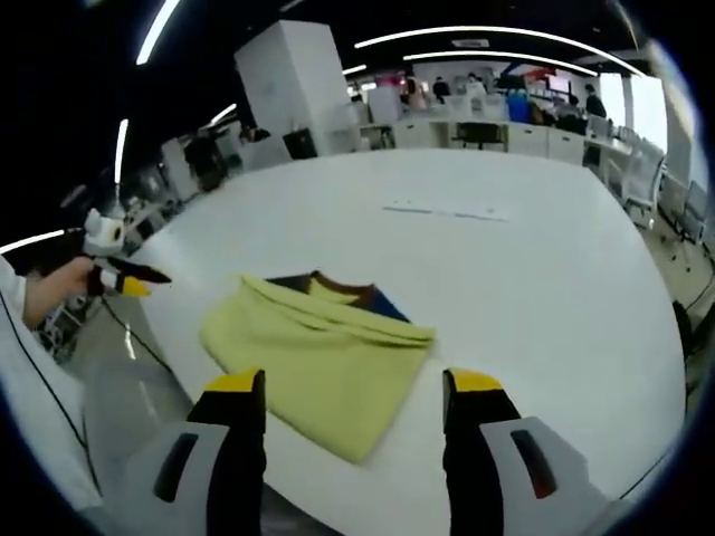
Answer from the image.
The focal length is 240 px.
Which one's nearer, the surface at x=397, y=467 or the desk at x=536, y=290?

The surface at x=397, y=467.

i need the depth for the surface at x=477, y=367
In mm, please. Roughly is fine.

Around 230 millimetres.

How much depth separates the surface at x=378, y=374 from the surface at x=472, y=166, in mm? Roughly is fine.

Around 446 millimetres.

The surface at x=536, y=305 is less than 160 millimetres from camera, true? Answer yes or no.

No.

